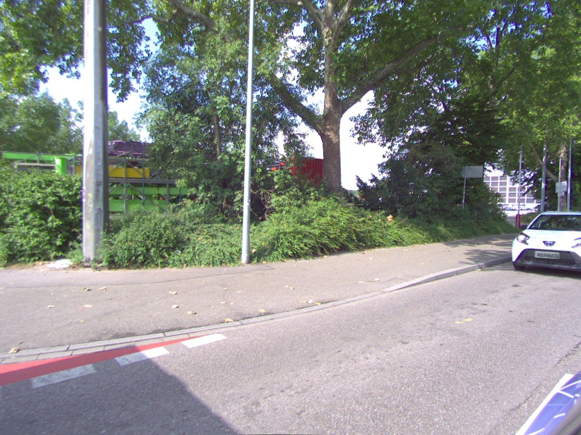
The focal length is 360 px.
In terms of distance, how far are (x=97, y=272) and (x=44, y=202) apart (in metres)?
2.67

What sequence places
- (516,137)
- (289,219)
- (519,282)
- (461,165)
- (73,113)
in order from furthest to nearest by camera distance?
1. (516,137)
2. (461,165)
3. (289,219)
4. (519,282)
5. (73,113)

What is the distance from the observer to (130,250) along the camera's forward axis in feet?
25.3

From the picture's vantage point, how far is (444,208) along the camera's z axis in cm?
1689

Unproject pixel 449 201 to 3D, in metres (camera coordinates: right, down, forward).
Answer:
(7.42, -0.74, 17.04)

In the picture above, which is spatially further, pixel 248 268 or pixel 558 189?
pixel 558 189

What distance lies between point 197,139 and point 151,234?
328cm

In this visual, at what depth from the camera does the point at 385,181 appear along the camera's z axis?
15164 mm

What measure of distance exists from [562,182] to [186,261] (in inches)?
1261

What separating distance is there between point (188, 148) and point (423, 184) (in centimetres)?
985

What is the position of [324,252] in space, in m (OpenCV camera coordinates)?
(0.97, 0.95, 10.24)

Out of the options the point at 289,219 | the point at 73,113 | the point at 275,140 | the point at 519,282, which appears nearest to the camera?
the point at 73,113

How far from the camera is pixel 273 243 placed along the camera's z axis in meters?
9.09

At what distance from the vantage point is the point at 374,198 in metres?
14.4

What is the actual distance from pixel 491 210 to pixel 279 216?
14603mm

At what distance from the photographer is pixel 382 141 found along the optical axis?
19.3m

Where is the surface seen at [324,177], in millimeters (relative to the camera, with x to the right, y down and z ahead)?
(1128, -1288, 12066)

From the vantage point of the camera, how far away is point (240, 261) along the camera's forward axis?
27.5 feet

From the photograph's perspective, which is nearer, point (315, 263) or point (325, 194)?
point (315, 263)

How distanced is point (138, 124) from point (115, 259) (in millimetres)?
3401

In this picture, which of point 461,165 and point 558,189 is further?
point 558,189

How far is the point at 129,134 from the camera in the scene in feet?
29.5

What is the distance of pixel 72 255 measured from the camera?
714 centimetres
